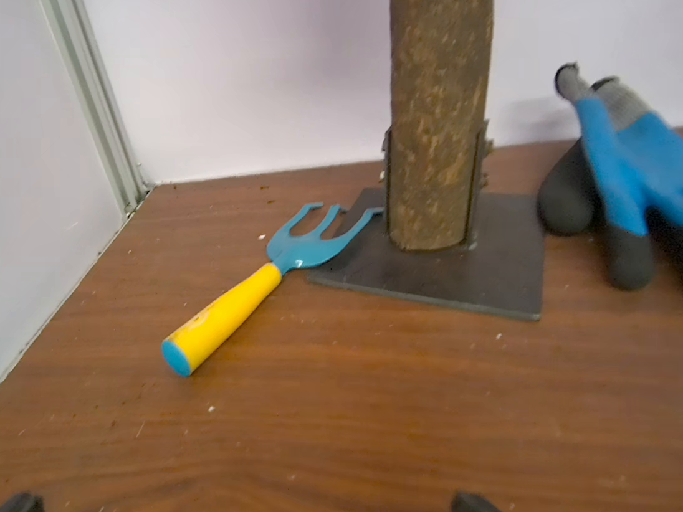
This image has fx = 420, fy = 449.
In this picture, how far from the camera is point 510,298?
Roughly 29.0 cm.

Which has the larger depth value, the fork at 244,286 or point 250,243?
Point 250,243.

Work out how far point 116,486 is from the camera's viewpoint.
Roughly 19.2 cm.

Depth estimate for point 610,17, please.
Roughly 45.8 cm.

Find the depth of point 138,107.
Roughly 49.0 cm.

